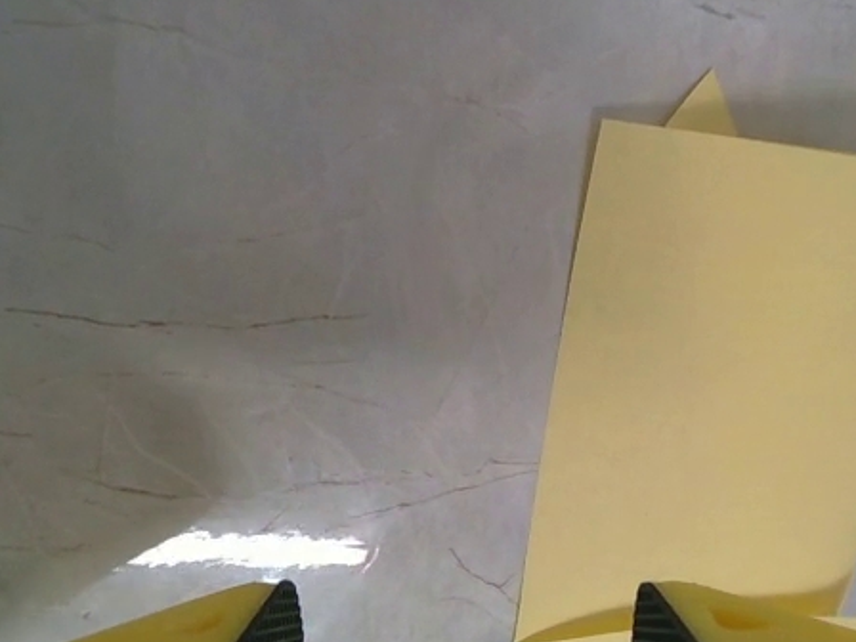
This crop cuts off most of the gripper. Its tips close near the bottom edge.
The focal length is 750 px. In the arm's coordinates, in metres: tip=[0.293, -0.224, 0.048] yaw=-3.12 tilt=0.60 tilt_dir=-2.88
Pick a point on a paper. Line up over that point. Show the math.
Paper: at (761, 287)
Spot straight below the gripper: (355, 511)
Error right in the image ≈ 0.091 m
Error up in the image ≈ 0.024 m
Image right, in the arm's axes = (cos(yaw), sin(yaw)) = (cos(-3.12), sin(-3.12)) = (-1.000, -0.022)
Image up, in the arm's axes = (-sin(yaw), cos(yaw)) = (0.022, -1.000)
Move = error right × image right + error up × image up = 0.091 × (-1.000, -0.022) + 0.024 × (0.022, -1.000) = (-0.090, -0.026) m
Target = tip + move = (0.293, -0.224) + (-0.090, -0.026) = (0.203, -0.250) m
Distance to move = √((-0.090)² + (-0.026)²) = 0.094 m
Lined up before the move (within 0.02 m)? 0.094 ≥ 0.02, so no
